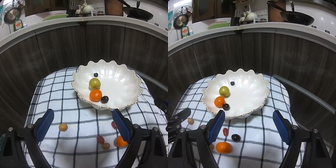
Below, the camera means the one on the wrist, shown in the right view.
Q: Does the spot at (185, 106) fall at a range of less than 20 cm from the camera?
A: No.
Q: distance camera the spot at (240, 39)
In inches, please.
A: About 27.3 in from the camera.
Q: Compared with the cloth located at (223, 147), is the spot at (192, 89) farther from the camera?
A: Yes.
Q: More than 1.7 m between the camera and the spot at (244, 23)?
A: No.
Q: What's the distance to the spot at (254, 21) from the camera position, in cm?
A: That's 84.2 cm.
